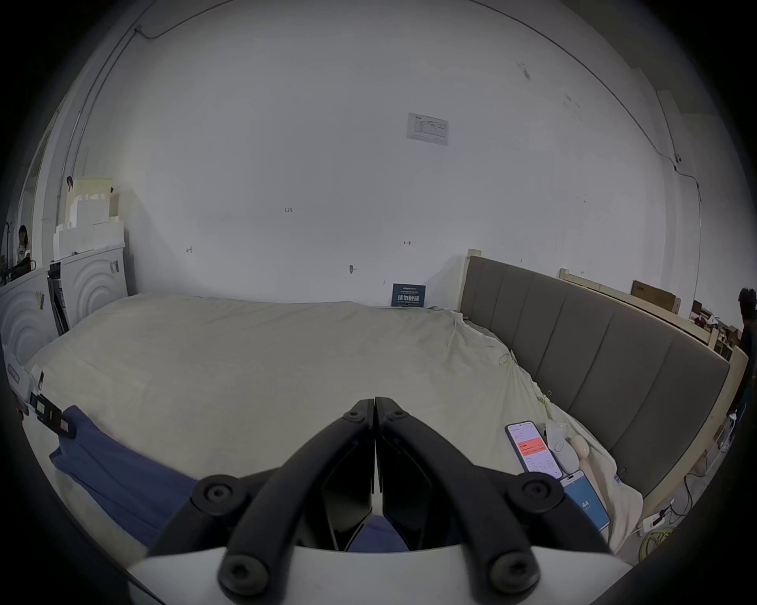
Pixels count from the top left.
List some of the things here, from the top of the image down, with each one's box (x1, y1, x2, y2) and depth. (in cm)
dark blue sign: [391, 284, 426, 307], 117.9 cm
smartphone: [506, 421, 563, 479], 30.6 cm

